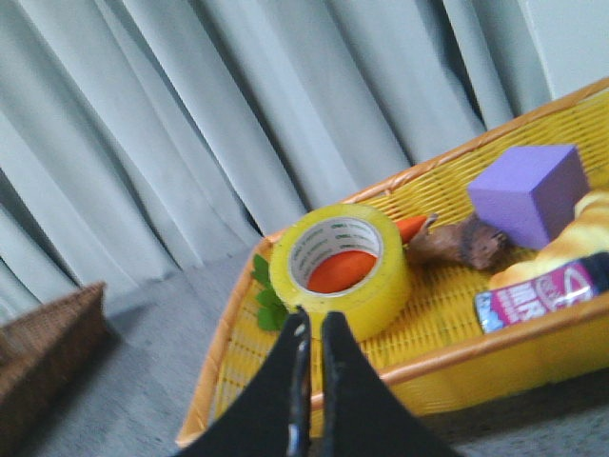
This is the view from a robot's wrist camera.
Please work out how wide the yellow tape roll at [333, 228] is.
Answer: Roughly 9.9 cm.
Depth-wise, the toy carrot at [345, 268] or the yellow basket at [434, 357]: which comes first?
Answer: The yellow basket.
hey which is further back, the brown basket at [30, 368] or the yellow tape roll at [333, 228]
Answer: The brown basket.
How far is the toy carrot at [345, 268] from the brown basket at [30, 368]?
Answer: Roughly 35.2 cm.
